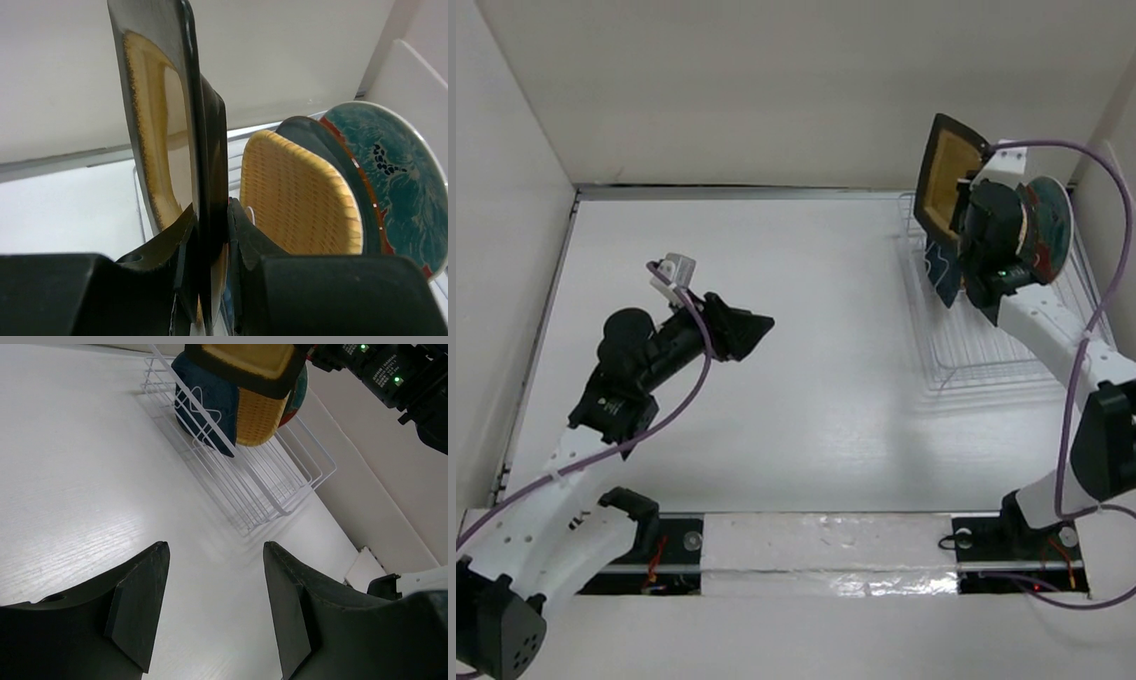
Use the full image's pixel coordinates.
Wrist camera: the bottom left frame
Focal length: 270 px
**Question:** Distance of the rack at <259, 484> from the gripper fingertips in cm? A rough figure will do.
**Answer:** 33

